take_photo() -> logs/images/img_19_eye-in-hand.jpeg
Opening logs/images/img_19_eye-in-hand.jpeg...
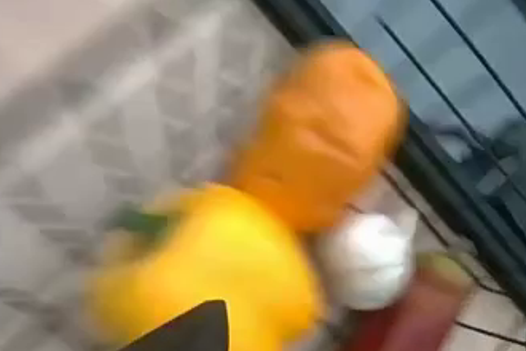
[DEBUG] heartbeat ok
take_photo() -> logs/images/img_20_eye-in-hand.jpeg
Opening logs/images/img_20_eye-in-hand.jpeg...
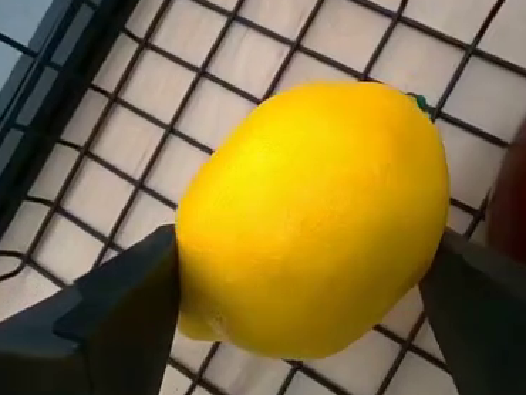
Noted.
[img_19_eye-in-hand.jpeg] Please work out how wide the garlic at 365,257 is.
About 4.3 centimetres, judging by the image.
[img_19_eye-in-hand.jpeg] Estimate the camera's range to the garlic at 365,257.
I'd estimate 22.6 centimetres.
